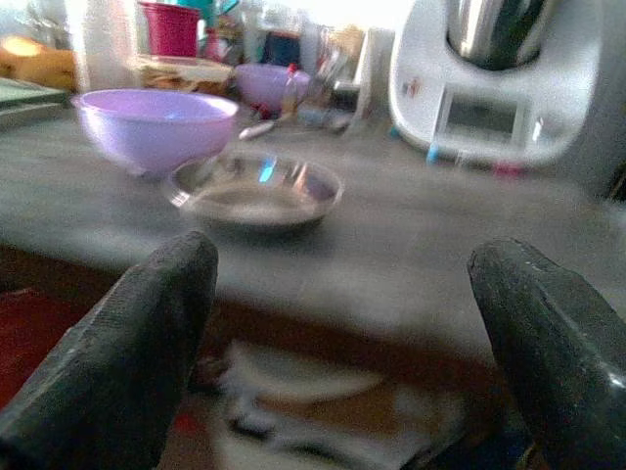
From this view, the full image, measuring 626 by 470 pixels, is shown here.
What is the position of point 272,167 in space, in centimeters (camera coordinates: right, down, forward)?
(-3.4, -5.2, 34.1)

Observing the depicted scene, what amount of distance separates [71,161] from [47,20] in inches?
24.49

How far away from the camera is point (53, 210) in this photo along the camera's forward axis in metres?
0.29

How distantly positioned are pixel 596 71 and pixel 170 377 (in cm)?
68.5

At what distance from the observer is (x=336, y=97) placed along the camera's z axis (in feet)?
2.44

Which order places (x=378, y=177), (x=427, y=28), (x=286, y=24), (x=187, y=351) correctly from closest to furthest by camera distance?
(x=187, y=351) → (x=378, y=177) → (x=427, y=28) → (x=286, y=24)

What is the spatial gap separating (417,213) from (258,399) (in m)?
0.49

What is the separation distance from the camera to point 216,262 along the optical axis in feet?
0.34

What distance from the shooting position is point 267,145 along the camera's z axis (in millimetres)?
526

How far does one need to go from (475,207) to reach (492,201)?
3.8cm

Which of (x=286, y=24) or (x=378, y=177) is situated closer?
(x=378, y=177)

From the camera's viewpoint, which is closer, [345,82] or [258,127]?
[258,127]

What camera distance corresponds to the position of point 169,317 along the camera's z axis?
7.0 cm

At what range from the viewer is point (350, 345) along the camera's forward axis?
23.6 cm

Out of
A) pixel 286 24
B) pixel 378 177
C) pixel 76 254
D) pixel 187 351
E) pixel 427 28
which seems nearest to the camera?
pixel 187 351

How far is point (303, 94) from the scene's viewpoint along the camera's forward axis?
72.3cm

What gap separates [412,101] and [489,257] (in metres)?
0.54

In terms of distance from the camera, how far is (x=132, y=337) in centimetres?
6.1

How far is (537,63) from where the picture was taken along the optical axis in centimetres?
56.8

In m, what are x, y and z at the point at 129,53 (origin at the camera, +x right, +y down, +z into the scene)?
(-0.245, -0.236, 0.531)

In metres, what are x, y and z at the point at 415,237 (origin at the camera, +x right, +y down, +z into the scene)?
(0.084, 0.007, 0.321)

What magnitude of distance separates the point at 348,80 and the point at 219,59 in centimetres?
27.3

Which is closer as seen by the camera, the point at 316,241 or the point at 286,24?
the point at 316,241
